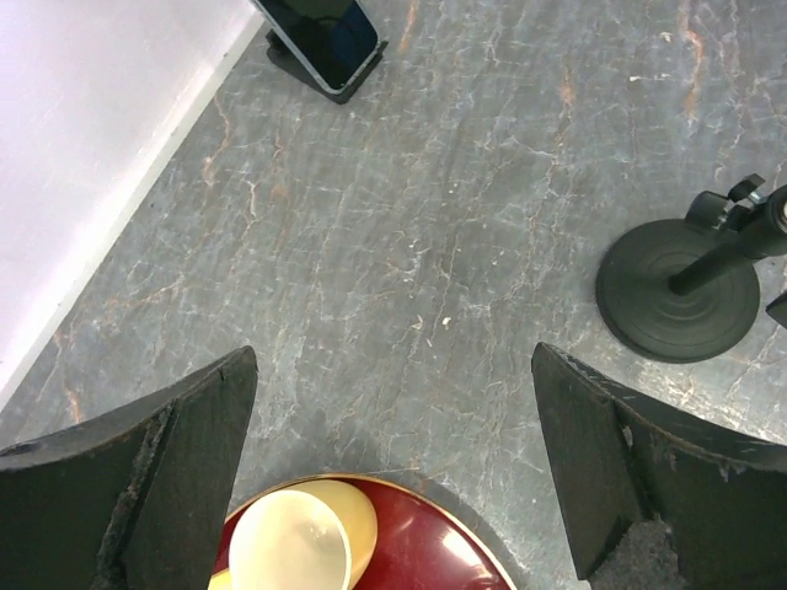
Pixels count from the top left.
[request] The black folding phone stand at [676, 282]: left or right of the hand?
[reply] To center on the black folding phone stand at [676, 282], the arm must translate right.
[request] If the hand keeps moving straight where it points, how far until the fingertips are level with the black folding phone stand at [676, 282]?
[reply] Only counting the approach direction, the black folding phone stand at [676, 282] is forward of the fingertip plane by 14.7 cm.
